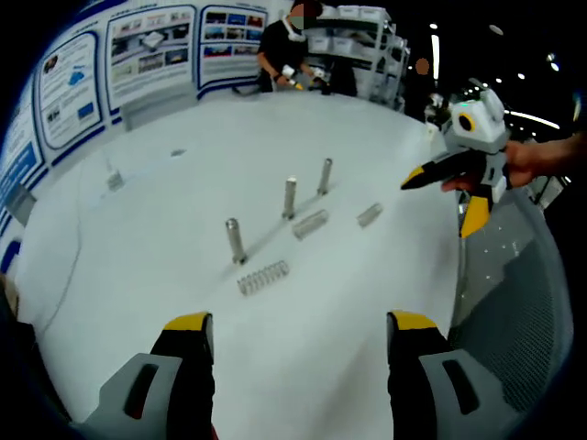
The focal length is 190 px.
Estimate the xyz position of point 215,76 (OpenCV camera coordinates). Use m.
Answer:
(-0.933, -1.692, 1.603)

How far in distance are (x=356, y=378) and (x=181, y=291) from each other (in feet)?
0.622

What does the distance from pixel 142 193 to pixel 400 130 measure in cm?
96.3

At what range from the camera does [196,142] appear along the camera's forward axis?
424 millimetres

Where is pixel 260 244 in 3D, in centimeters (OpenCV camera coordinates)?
(-4.2, 2.3, 22.3)

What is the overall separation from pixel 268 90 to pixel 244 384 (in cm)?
158.0

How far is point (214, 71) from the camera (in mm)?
1550

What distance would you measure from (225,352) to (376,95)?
339.3 cm

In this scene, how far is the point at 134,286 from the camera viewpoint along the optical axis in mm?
159

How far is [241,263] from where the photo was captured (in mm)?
202

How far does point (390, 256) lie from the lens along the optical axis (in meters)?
0.226

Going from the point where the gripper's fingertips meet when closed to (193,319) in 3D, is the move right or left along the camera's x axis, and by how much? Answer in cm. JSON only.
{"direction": "left", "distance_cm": 5.8}

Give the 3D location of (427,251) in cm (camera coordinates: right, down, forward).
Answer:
(19.1, 4.0, 23.5)

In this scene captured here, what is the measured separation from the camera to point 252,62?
5.928ft

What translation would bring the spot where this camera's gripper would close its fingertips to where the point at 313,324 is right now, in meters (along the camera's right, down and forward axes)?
(0.012, 0.034, 0.048)

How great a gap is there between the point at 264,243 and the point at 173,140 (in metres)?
0.462

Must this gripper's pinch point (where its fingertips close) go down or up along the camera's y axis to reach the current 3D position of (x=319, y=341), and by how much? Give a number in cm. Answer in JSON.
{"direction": "down", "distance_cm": 4.7}

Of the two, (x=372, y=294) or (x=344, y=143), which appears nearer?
(x=372, y=294)

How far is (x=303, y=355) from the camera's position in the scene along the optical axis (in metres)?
0.142

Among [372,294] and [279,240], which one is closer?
[372,294]

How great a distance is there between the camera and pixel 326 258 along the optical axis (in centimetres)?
21.7

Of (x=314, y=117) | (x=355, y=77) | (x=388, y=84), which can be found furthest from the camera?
(x=388, y=84)

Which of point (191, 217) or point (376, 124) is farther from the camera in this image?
point (376, 124)

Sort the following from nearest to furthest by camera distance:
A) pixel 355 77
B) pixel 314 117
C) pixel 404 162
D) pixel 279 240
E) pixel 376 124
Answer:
pixel 279 240 → pixel 404 162 → pixel 314 117 → pixel 376 124 → pixel 355 77

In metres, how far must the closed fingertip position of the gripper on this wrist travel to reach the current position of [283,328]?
0.058

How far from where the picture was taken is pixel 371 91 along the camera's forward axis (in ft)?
5.893

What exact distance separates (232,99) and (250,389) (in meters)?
1.183
